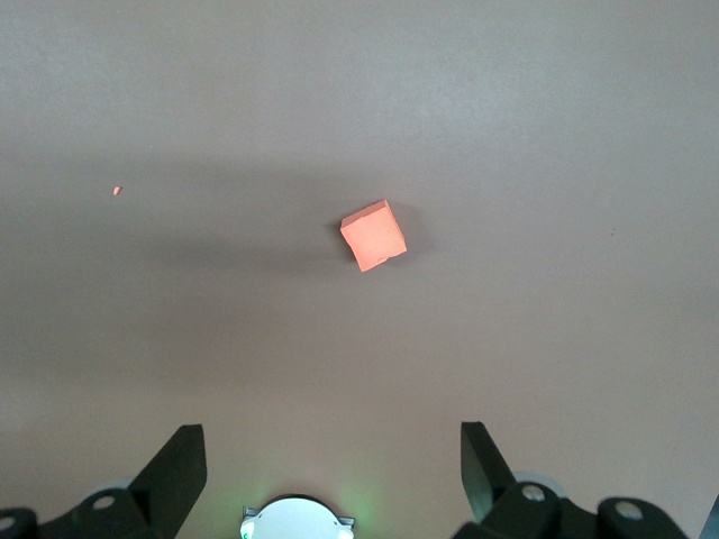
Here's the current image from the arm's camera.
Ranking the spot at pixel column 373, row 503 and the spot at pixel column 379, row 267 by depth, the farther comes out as the spot at pixel column 373, row 503.
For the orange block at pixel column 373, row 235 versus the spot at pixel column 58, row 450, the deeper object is the spot at pixel column 58, row 450.
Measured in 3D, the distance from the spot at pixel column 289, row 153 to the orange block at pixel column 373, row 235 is 152 millimeters.
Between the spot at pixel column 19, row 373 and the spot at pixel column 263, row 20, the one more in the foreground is the spot at pixel column 263, row 20.
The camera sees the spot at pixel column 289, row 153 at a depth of 547 millimeters.
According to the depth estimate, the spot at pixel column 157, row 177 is 560 millimeters from the camera.
